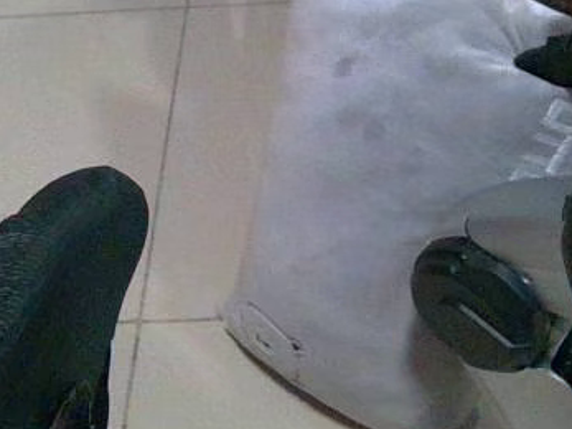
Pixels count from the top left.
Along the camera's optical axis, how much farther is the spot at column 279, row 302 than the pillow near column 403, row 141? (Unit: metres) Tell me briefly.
0.119m behind.
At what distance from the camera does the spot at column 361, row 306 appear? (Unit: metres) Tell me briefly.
0.522m or so.
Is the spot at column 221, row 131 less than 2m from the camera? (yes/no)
Yes
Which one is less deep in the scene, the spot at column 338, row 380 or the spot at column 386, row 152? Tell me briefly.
The spot at column 386, row 152, I think.
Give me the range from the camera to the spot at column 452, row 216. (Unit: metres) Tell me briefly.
Around 0.457m.
